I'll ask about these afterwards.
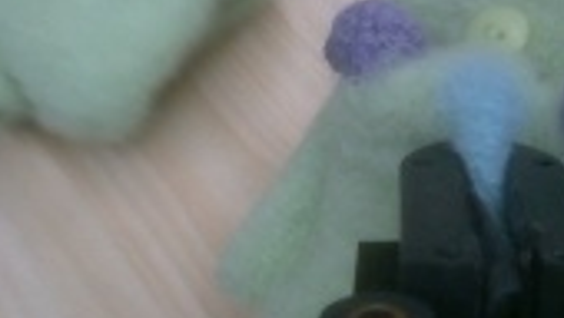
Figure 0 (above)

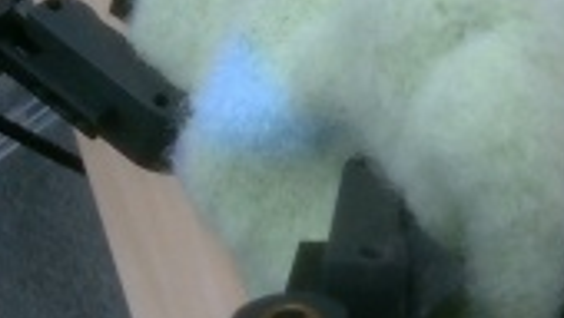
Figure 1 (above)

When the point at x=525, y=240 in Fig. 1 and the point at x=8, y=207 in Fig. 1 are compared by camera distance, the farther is the point at x=8, y=207 in Fig. 1.
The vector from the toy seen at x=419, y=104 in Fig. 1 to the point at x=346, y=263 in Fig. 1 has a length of 2.0 cm.
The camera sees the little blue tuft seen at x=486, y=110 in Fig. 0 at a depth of 10.7 cm.
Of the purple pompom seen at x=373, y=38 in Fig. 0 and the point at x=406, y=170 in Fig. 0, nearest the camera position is the point at x=406, y=170 in Fig. 0.
